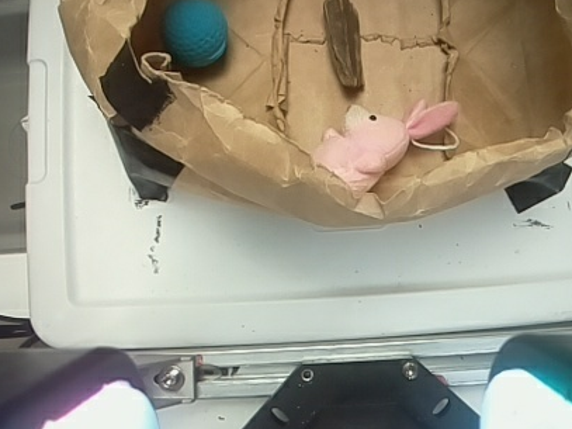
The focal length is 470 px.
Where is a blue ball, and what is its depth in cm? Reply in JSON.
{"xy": [193, 28], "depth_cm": 26.3}
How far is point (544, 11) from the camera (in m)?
0.282
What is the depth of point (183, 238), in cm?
28.8
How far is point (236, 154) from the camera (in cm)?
17.0
